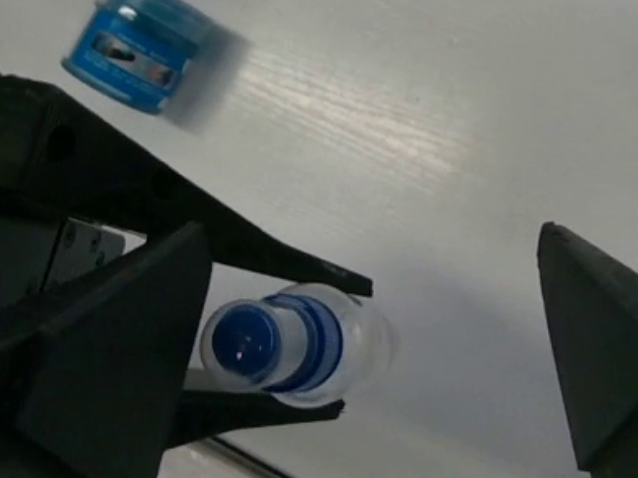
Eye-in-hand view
Guess how far the blue cap at x=245, y=340 is from the lens. I need it in meters. Reply in plain English.
Somewhere near 0.141 m.
For my lab report, what is the width of the blue cap at x=245, y=340, in meters? Reply in plain English.
It measures about 0.016 m.
